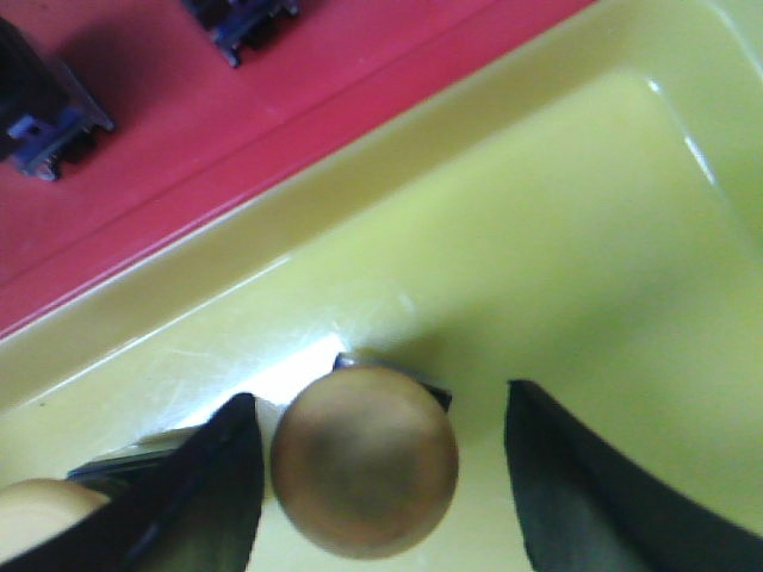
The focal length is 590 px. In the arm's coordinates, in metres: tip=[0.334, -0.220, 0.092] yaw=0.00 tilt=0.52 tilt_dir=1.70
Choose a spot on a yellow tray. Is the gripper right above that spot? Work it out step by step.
Yellow tray: pixel (552, 225)
Spot straight below the gripper: (393, 433)
Error right in the picture ≈ 0.050 m
Error up in the picture ≈ 0.058 m
Picture right, in the arm's axes = (cos(yaw), sin(yaw)) = (cos(0.00), sin(0.00)) = (1.000, 0.000)
Picture up, in the arm's axes = (-sin(yaw), cos(yaw)) = (0.000, 1.000)
Move = error right * picture right + error up * picture up = 0.050 * (1.000, 0.000) + 0.058 * (0.000, 1.000) = (0.050, 0.058) m
Target = tip + move = (0.334, -0.220) + (0.050, 0.058) = (0.384, -0.162) m
Distance to move = sqrt(0.050^2 + 0.058^2) = 0.077 m
Lined up (within 0.02 m)? 0.077 >= 0.02, so no
